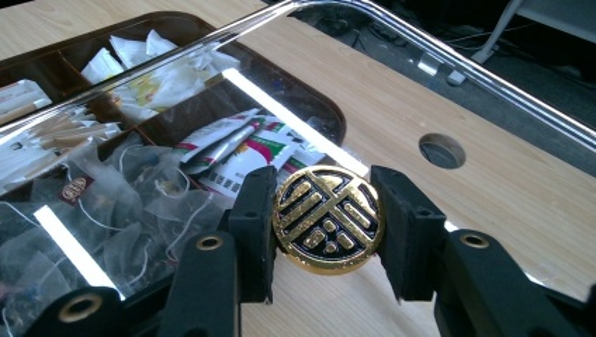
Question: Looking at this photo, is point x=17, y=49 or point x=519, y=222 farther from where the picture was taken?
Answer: Point x=17, y=49.

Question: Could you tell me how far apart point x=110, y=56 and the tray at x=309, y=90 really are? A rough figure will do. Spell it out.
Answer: One hundred ninety-four millimetres.

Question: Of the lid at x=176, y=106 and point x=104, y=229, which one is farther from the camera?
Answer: The lid at x=176, y=106.

